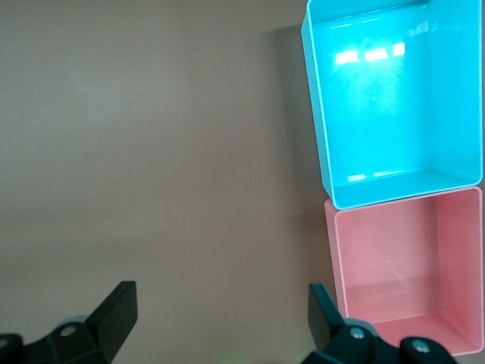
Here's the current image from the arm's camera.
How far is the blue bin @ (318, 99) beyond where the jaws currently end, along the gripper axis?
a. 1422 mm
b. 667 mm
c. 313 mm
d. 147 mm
c.

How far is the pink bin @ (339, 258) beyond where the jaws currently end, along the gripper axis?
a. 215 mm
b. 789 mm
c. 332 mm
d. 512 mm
c.

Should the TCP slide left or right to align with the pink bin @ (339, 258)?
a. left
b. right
b.

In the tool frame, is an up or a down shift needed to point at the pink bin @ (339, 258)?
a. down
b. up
a.

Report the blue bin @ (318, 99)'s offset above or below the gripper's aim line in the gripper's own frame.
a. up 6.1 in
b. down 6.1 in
a.

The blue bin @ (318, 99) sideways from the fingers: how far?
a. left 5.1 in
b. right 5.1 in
b.

